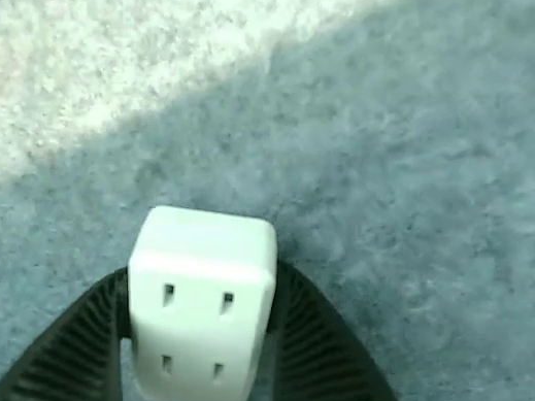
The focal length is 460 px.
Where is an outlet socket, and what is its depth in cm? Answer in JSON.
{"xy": [204, 254], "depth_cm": 9.9}
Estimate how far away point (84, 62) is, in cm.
11.7
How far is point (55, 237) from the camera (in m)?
0.135
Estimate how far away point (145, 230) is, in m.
0.104
